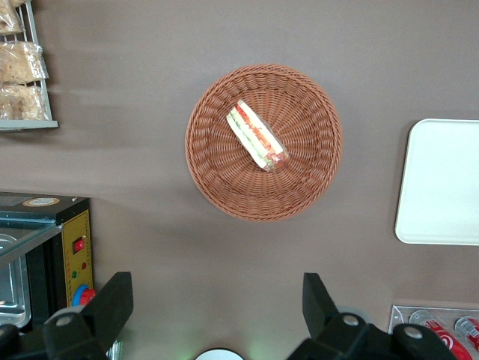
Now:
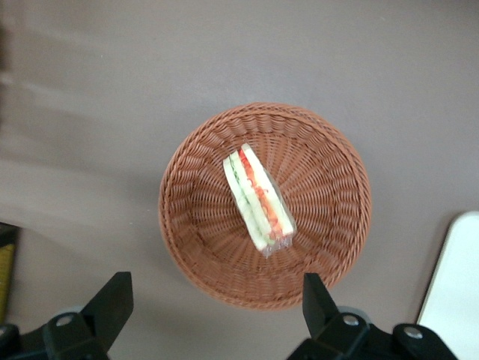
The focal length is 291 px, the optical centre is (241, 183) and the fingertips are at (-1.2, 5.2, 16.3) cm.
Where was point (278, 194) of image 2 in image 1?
[269, 129]
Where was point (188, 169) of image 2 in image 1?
[202, 127]
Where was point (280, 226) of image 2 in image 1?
[273, 149]
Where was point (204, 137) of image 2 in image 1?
[209, 101]
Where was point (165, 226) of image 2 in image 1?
[194, 171]
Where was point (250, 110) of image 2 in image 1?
[238, 74]
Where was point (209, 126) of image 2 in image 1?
[211, 91]
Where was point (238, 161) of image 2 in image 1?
[237, 114]
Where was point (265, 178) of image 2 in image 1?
[257, 120]
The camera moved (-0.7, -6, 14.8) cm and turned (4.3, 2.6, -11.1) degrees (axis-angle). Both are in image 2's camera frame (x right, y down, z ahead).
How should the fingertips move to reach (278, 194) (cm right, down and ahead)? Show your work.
Match in image 1: (269, 129)
Lens distortion: small
Without the rotation = (269, 129) rotated by (-4.3, -2.6, 11.1) degrees = (263, 156)
Disparity in y = 156 - 194 = -38 px
Pixels from centre = 156 - 183 = -27 px
Depth = (focal length * move down - pixels from centre * move ahead) / disparity = (291 * (-6) - (-27) * 14.8) / (-38) = (-1746 - (-399.6)) / (-38) = -1346.4 / (-38) = 35.4 cm
Right of the camera = (x - centre x) * depth / focal length = (278 - 241) * 35.4 / 291 = 4.5 cm
Down from the camera = (y - centre y) * depth / focal length = (194 - 183) * 35.4 / 291 = 1.3 cm
From the fingertips = (right, down, depth) - fingertips = (4.5, 1.3, 35.4) - (-1.2, 5.2, 16.3) = (5.7, -3.9, 19.1) cm
Between the fingers? no
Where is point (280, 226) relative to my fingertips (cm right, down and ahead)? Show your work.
Match in image 1: (273, 149)
Lens distortion: small
Without the rotation = (273, 149) rotated by (-4.3, -2.6, 11.1) degrees = (263, 176)
Disparity in y = 176 - 226 = -50 px
Pixels from centre = 176 - 183 = -7 px
Depth = (focal length * move down - pixels from centre * move ahead) / disparity = (291 * (-6) - (-7) * 14.8) / (-50) = (-1746 - (-103.6)) / (-50) = -1642.4 / (-50) = 32.8 cm
Right of the camera = (x - centre x) * depth / focal length = (280 - 241) * 32.8 / 291 = 4.4 cm
Down from the camera = (y - centre y) * depth / focal length = (226 - 183) * 32.8 / 291 = 4.8 cm
From the fingertips = (right, down, depth) - fingertips = (4.4, 4.8, 32.8) - (-1.2, 5.2, 16.3) = (5.6, -0.4, 16.5) cm
Between the fingers? no
